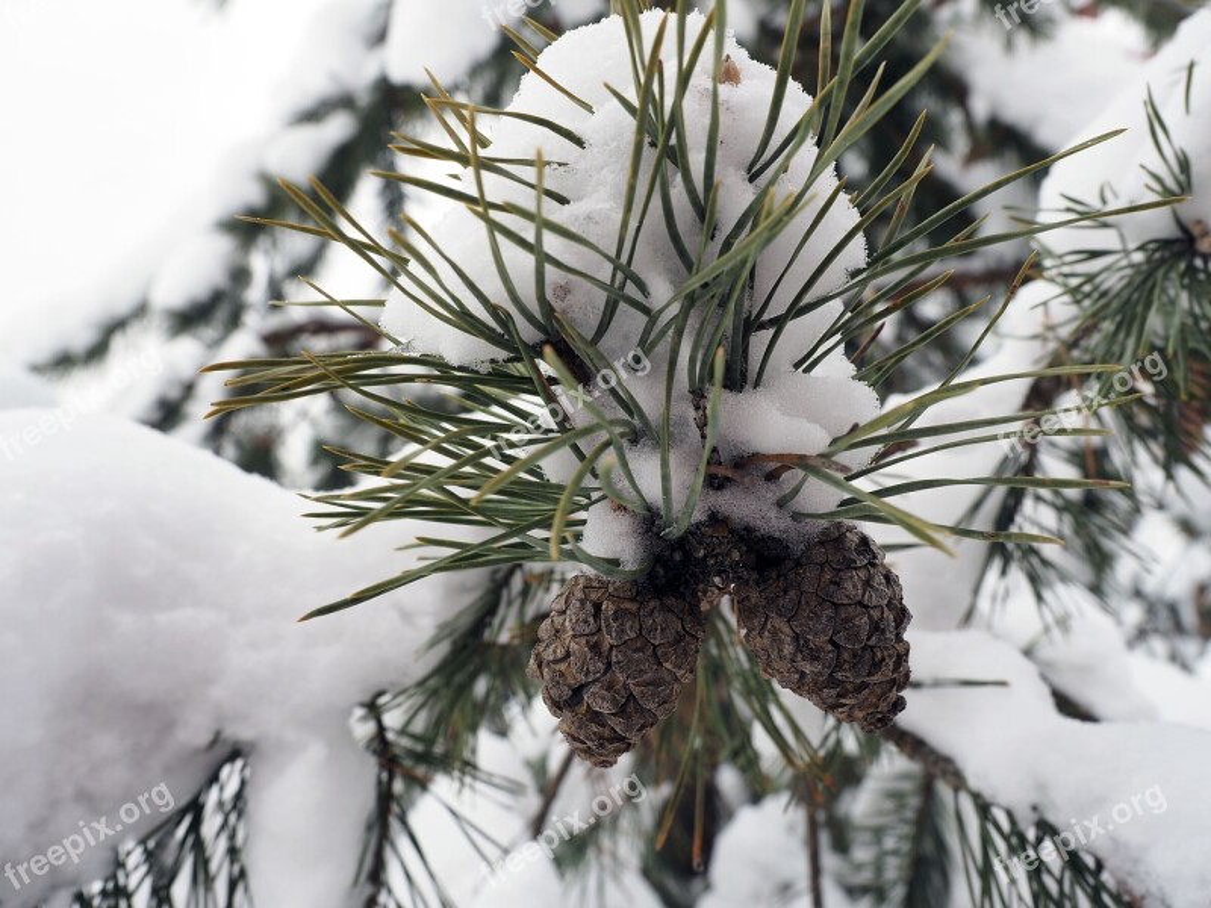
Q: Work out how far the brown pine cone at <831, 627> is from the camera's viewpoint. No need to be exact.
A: roughly 8 inches
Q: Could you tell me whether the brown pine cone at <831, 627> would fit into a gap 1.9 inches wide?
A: yep
